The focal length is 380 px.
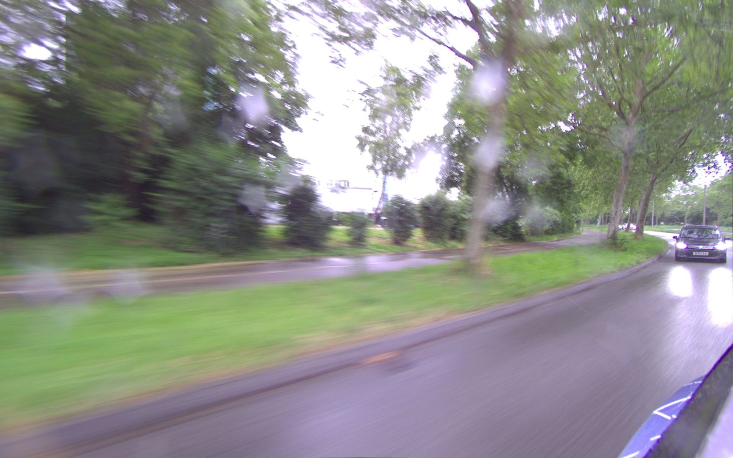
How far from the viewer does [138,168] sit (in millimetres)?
16959

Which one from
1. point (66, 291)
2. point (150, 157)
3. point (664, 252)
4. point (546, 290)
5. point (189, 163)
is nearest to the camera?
point (66, 291)

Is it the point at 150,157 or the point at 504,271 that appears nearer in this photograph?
the point at 504,271

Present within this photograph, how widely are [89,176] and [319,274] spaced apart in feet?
27.7

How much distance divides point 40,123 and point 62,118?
0.86m

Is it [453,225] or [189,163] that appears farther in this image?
[453,225]

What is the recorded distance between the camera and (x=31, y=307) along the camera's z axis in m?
5.89

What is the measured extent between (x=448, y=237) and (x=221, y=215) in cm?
1399

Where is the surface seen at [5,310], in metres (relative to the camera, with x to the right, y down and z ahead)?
(-4.79, 1.12, 5.10)

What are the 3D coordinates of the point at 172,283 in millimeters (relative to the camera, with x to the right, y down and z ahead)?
(-4020, 1207, 8075)

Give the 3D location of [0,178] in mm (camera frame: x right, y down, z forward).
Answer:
(-9948, -1217, 10427)

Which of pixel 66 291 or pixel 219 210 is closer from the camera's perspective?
pixel 66 291

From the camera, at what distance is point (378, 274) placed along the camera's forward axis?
9.50 meters

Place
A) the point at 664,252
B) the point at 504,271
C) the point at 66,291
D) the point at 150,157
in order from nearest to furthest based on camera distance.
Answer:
the point at 66,291
the point at 504,271
the point at 150,157
the point at 664,252

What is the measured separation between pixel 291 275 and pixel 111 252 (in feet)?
16.9

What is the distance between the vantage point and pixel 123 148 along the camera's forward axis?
47.8 ft

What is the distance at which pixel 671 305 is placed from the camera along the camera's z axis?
24.0 ft

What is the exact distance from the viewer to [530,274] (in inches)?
389

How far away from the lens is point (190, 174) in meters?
11.4

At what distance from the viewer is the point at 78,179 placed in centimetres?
1280

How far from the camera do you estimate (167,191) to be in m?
11.8

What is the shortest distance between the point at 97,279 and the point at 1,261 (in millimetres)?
2758

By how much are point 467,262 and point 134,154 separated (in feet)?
41.3
